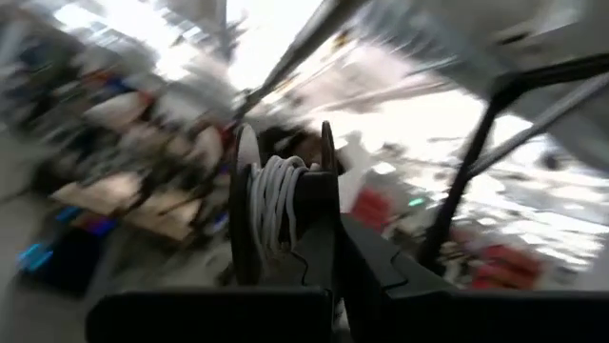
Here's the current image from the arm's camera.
Guess how far the spot at x=122, y=248 is from the lens. Tell me briefly. I'd say 2.06 m.
How far does the camera sit from the spot at x=37, y=253? Tell me briefly. About 2.10 m.
Need the camera-distance difference: the spot at x=27, y=187 minus the spot at x=453, y=60. Tell me briefly. Just about 0.63 m.
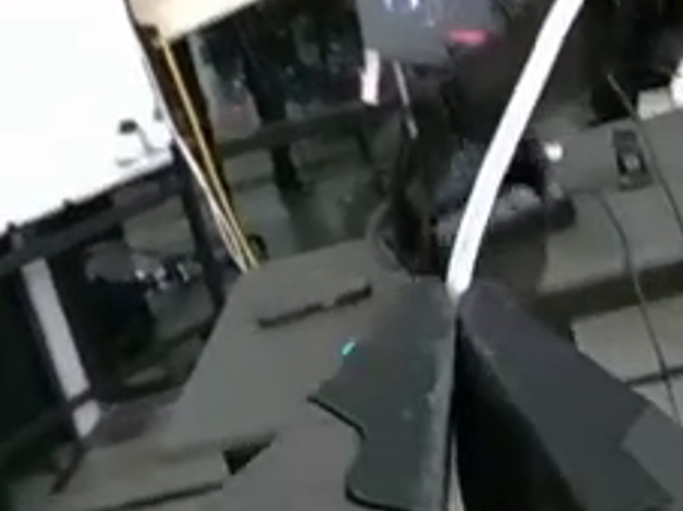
Guess how far the spot at x=440, y=199 is from the lens. Tell me briefly. I'd say 0.52 m.
How far does the camera sit from the spot at x=242, y=196? Tell me briefly. About 3.61 m.
Need the camera-distance difference: the spot at x=34, y=115 minus the spot at x=377, y=28. Tell me briefly. Just about 1.58 m.
